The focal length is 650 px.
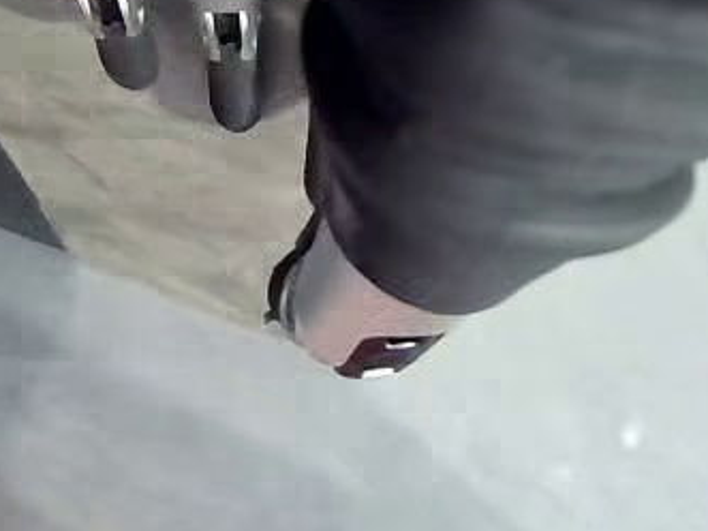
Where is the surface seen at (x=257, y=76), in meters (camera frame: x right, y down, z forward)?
(-0.025, -0.049, 0.161)

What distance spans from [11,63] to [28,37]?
18 mm

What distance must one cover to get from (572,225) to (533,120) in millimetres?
21

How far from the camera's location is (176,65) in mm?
177

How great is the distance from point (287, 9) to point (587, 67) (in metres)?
0.09

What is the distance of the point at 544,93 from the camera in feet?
0.20

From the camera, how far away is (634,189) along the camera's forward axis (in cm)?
7.9

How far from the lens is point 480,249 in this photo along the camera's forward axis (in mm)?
84

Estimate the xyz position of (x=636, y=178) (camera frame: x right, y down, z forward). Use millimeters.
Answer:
(33, -10, 77)

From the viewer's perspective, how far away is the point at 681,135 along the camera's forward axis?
70 mm

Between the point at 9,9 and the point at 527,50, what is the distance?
17.9 centimetres

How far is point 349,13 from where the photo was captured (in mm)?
67

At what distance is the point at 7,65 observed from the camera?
20.3 cm

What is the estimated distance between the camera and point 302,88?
170 mm

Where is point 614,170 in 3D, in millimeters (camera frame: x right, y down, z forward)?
(29, -11, 74)

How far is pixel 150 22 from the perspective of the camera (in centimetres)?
14.6
